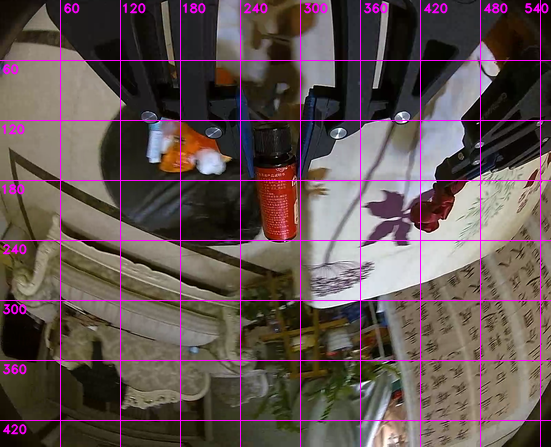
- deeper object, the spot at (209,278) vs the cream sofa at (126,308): The spot at (209,278)
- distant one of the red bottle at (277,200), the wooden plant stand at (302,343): The wooden plant stand
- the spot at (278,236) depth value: 131mm
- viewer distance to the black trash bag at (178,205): 335mm
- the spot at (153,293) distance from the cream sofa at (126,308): 230mm
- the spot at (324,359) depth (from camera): 1126mm
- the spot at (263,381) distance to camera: 2344mm
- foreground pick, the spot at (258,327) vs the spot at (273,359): The spot at (273,359)
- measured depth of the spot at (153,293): 1189mm
